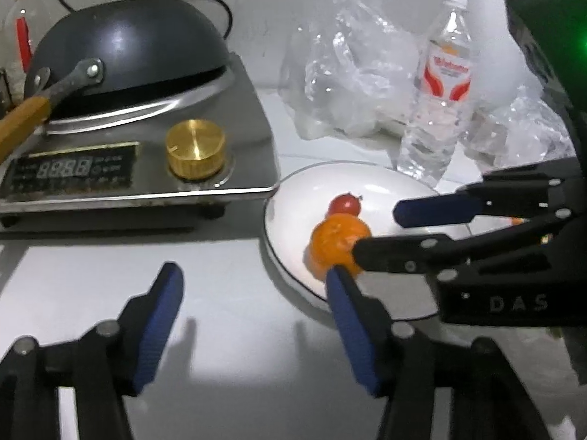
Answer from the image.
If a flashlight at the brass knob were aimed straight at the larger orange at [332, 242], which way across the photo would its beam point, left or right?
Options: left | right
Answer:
right
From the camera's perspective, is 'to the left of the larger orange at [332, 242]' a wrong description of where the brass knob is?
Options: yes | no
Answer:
no
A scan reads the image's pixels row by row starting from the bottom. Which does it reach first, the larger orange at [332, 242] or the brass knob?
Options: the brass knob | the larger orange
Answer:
the larger orange
